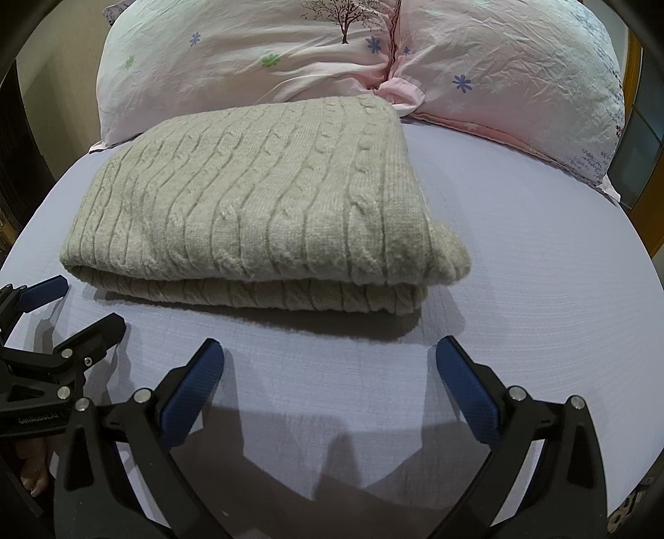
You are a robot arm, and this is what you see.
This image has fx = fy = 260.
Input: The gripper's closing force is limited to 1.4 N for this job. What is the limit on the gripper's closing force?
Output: 1.4 N
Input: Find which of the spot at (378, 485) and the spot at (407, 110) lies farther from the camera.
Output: The spot at (407, 110).
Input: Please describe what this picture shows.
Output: A folded beige cable-knit textile rests on a bed with a pale sheet and floral pillows, with dark gripper jaws with blue pads visible in the foreground.
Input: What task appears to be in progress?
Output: Handling or folding a knitted textile
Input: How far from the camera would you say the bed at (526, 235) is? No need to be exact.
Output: 17 centimeters.
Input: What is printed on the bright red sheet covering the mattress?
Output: The sheet is not bright red; it is a plain, pale lavender-white.
